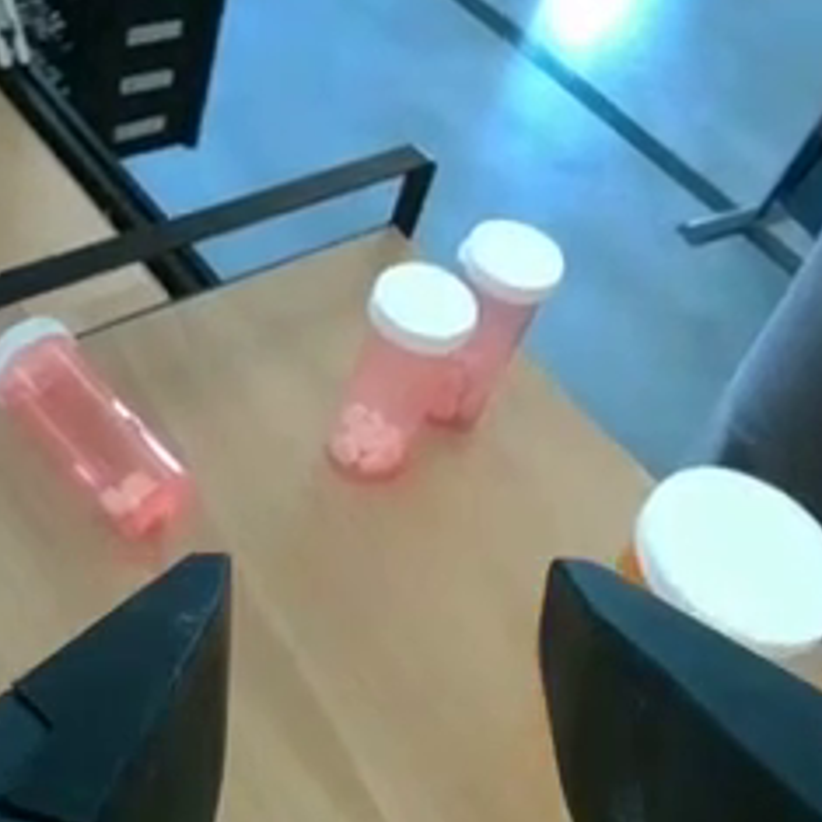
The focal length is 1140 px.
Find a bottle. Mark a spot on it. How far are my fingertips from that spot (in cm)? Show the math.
Where the fingertips would meet: pixel (395, 614), depth ≈ 11.0 cm
Bottle: pixel (424, 302), depth ≈ 32.3 cm
Ahead = object depth - fingertip depth = 32.3 - 11.0 = 21.3 cm
Right of the fingertips ≈ 2.8 cm
Down from the fingertips ≈ -5.1 cm
Total distance = sqrt(ahead^2 + right^2 + down^2) = sqrt(21.3^2 + 2.8^2 + (-5.1)^2) = 22.1 cm
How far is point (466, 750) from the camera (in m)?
0.296
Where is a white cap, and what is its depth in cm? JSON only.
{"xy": [736, 547], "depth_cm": 24.5}
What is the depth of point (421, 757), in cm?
29.3
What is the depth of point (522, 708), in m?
0.309
